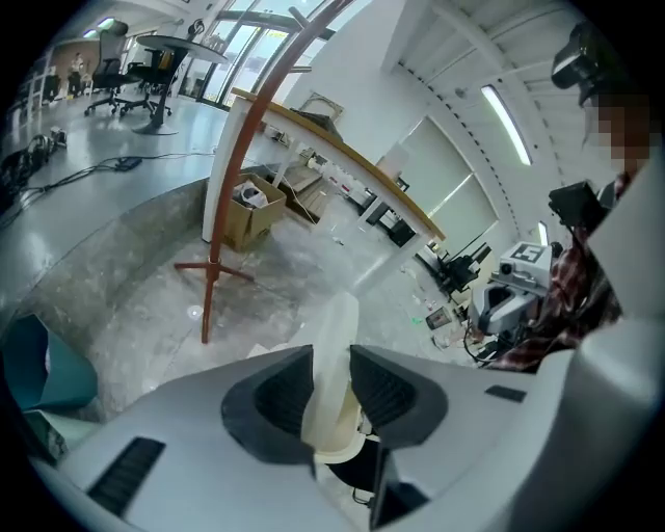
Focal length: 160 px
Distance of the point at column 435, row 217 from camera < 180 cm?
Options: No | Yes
No
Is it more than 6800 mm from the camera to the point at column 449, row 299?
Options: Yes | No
No
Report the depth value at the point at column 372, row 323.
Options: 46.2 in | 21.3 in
46.2 in
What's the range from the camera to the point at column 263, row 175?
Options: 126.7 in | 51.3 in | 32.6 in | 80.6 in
51.3 in
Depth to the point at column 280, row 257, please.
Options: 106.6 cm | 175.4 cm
106.6 cm
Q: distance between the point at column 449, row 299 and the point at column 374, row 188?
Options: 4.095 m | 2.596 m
4.095 m
